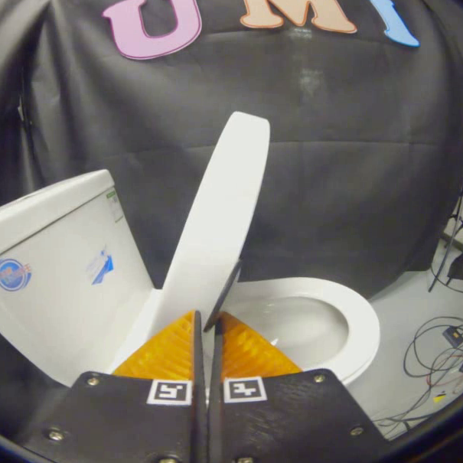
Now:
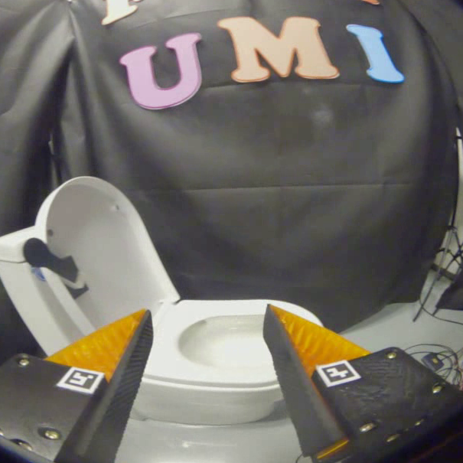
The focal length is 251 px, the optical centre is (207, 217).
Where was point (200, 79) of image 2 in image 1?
[201, 25]
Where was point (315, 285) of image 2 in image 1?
[337, 256]
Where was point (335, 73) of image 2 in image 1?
[353, 28]
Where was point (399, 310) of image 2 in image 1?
[413, 279]
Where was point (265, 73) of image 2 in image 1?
[278, 20]
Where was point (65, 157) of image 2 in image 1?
[37, 121]
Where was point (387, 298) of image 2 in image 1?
[406, 266]
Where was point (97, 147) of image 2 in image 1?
[75, 107]
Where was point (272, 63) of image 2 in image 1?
[285, 11]
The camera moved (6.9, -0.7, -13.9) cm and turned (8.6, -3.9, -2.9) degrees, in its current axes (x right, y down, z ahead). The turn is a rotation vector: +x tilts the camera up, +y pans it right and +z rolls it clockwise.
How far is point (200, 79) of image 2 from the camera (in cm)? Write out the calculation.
Match in image 1: (201, 25)
Lens distortion: too large to triangulate
Estimated depth ≈ 73.4 cm
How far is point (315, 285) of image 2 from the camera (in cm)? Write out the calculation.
Match in image 1: (337, 256)
Lens distortion: too large to triangulate
Estimated depth ≈ 79.6 cm
